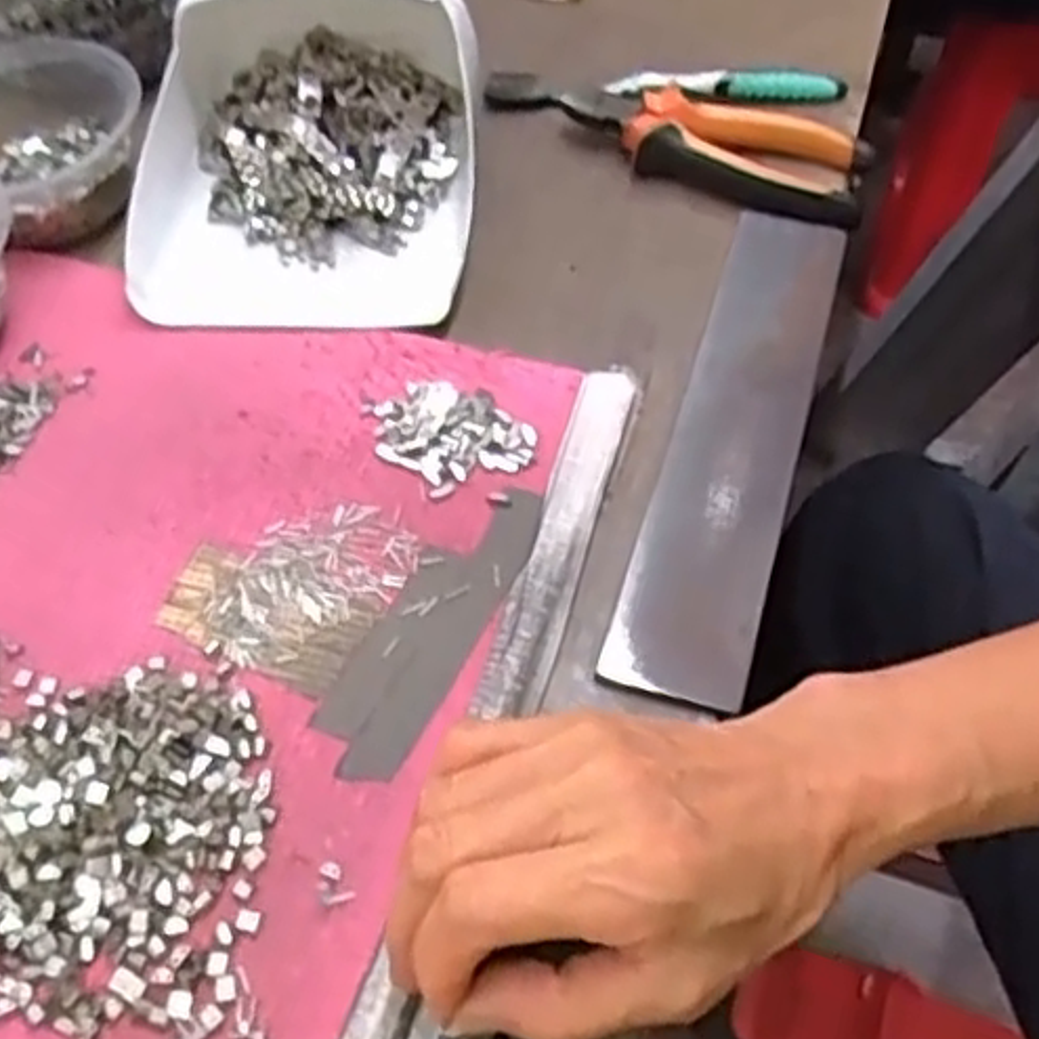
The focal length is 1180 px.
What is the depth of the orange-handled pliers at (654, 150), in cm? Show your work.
Opposite edges: (483, 99), (861, 177)
Actual size across the view ≈ 19.3 cm
Size in pixels = √((861 − 483)² + (177 − 99)²) = 386 px
Distance = focal length × actual size ÷ size in pixels = 1180 × 19.3 ÷ 386 = 59.0 cm
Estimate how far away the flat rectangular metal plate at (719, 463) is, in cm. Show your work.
Opposite edges: (783, 218), (662, 699)
Actual size across the view ≈ 20.0 cm
Size in pixels = √((783 − 662)² + (699 − 218)²) = 496 px
Distance = focal length × actual size ÷ size in pixels = 1180 × 20.0 ÷ 496 = 47.6 cm
